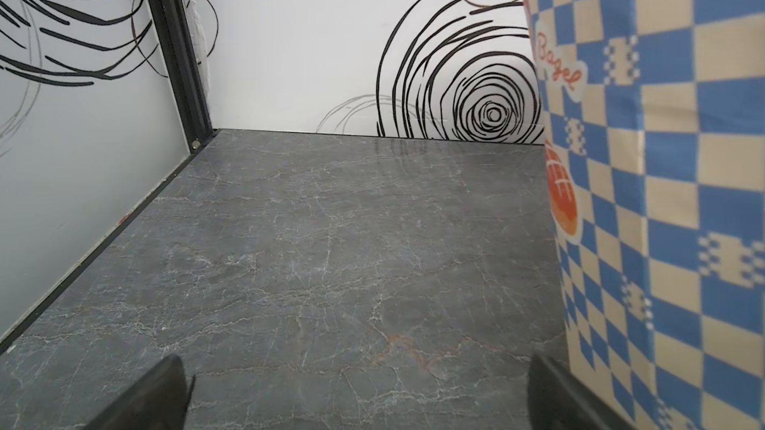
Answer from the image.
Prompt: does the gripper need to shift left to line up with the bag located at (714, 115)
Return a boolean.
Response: False

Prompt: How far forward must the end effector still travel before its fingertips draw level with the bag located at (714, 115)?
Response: 0.6 in

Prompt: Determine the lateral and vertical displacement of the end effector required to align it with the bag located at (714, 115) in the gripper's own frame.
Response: Right 3.2 in, up 2.4 in

